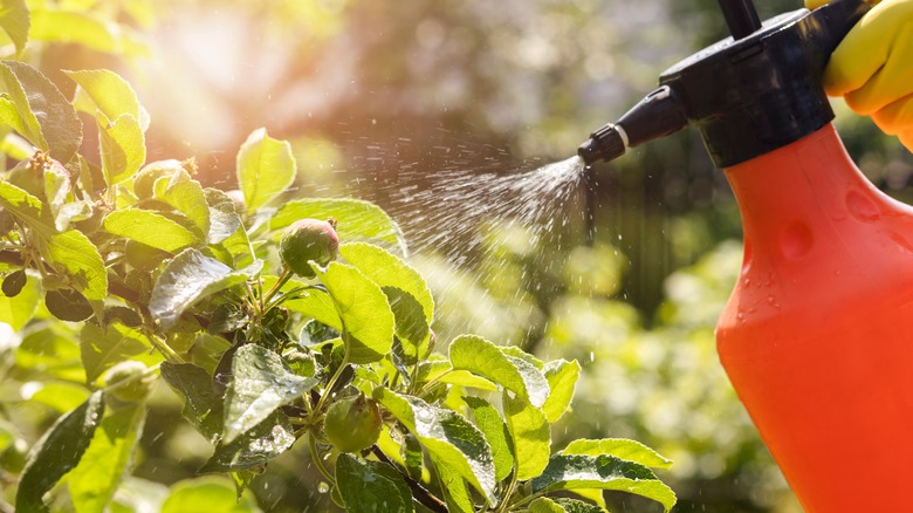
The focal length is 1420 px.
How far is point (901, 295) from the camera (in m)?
0.628
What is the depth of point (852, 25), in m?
0.708
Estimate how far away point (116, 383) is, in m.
0.610
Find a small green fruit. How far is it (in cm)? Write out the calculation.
Pixel: (308, 245)
Opposite edges: (282, 261), (335, 228)
Size in pixels = sqrt((335 - 282)^2 + (261 - 228)^2) = 62 px
Physical size: about 2.4 cm
Distance = focal length * physical size / size in pixels = 1420 * 2.4 / 62 = 55.0 cm
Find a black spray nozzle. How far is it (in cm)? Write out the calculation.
Pixel: (636, 127)
Opposite edges: (581, 157), (680, 102)
Size in pixels = sqrt((680 - 581)^2 + (157 - 102)^2) = 113 px
Physical size: about 5.6 cm
Distance = focal length * physical size / size in pixels = 1420 * 5.6 / 113 = 70.4 cm
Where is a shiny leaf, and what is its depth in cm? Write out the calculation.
Pixel: (445, 438)
Opposite edges: (378, 388), (494, 479)
Size in pixels = sqrt((494 - 378)^2 + (479 - 388)^2) = 147 px
Physical size: about 5.2 cm
Distance = focal length * physical size / size in pixels = 1420 * 5.2 / 147 = 50.2 cm
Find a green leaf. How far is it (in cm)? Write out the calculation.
Pixel: (345, 218)
Opposite edges: (280, 207), (402, 231)
Size in pixels = sqrt((402 - 280)^2 + (231 - 207)^2) = 124 px
Physical size: about 5.7 cm
Distance = focal length * physical size / size in pixels = 1420 * 5.7 / 124 = 65.3 cm
